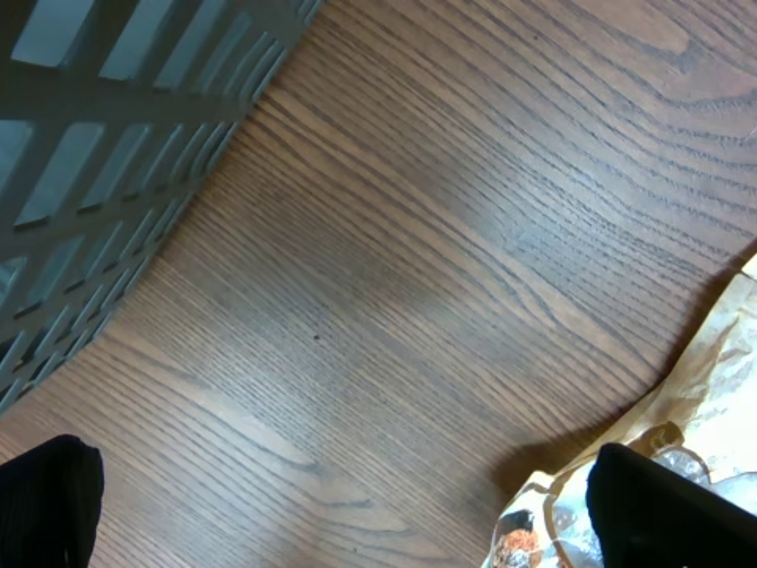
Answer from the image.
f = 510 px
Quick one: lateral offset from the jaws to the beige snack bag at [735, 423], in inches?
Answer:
Right by 7.2 inches
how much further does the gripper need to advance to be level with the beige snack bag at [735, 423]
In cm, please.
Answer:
About 11.0 centimeters
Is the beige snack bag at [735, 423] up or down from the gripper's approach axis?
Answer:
Down
